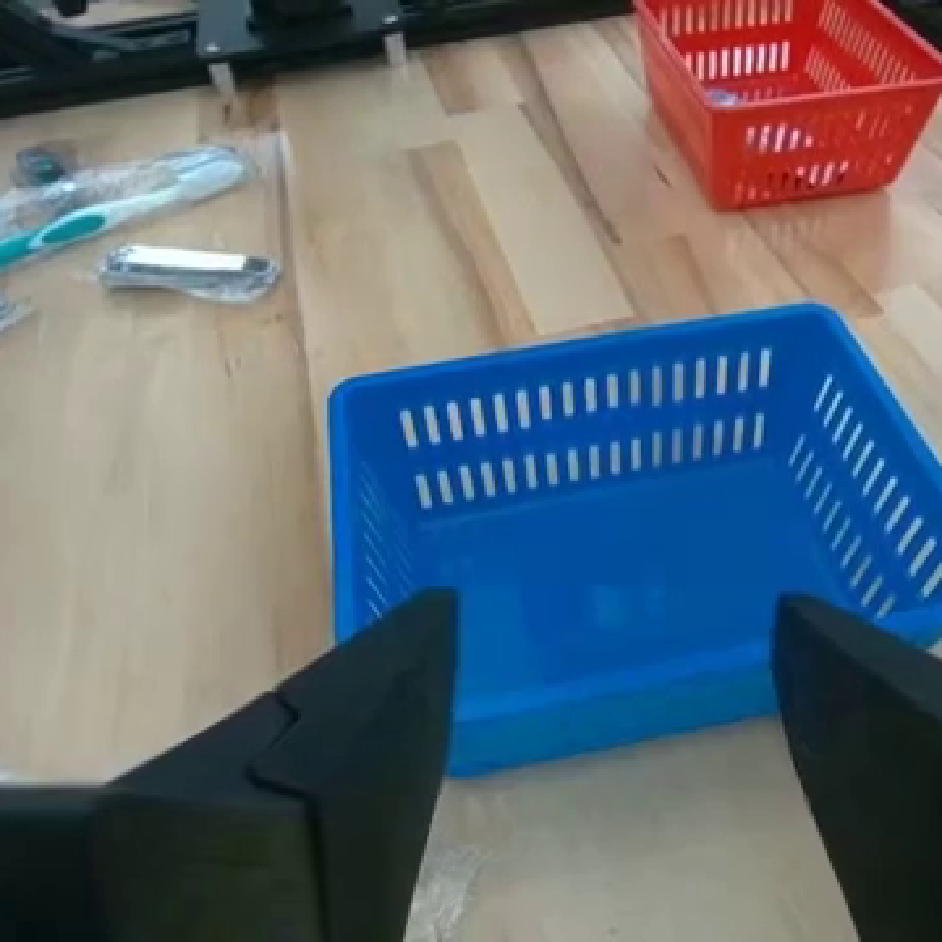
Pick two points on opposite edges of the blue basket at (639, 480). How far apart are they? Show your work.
True size: about 15.2 cm
Edge pixels: (336, 592), (941, 471)
Apparent size = sqrt((941 - 336)^2 + (592 - 471)^2) = 617 px
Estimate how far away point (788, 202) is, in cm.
40.3
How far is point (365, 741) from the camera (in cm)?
6.9
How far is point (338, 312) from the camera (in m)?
0.363
